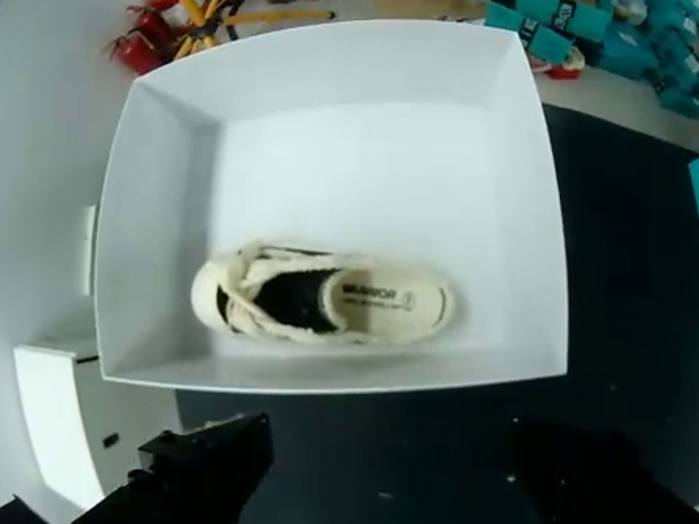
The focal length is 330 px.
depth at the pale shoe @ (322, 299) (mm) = 270
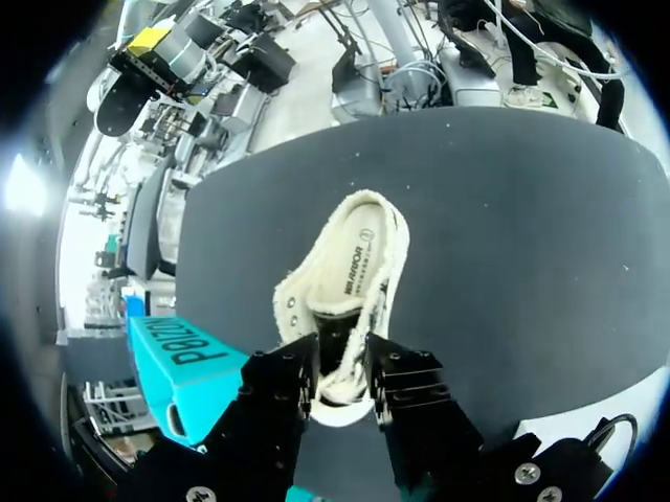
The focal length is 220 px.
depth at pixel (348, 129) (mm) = 283
